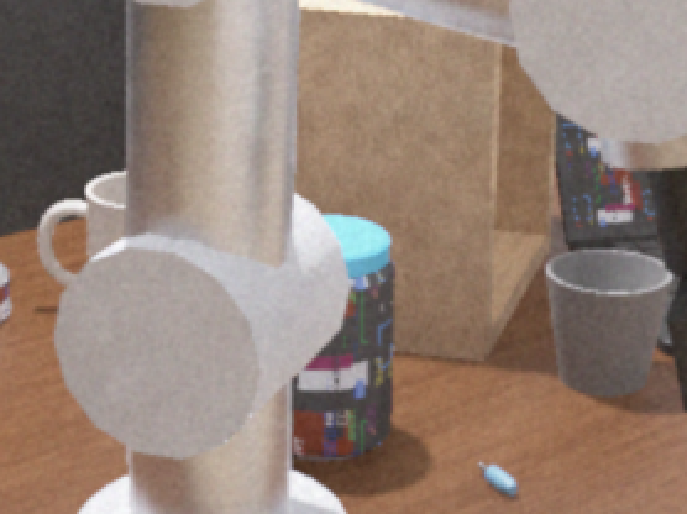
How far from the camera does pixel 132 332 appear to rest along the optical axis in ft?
3.06

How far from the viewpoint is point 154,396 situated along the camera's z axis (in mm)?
939

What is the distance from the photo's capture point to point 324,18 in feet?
4.14

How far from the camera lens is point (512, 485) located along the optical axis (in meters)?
1.12

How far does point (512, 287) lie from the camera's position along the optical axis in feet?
4.57

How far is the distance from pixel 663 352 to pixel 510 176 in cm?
23.7

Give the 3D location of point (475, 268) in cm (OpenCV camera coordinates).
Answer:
(8.9, 0.8, 128.9)

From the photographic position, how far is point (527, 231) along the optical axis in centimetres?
150.7

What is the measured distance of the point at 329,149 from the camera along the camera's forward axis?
1.29 m

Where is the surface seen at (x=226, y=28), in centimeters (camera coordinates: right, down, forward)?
(-5.4, -10.6, 88.9)

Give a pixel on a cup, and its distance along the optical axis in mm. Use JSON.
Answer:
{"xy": [606, 322], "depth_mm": 1229}

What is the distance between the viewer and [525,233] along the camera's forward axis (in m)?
1.51
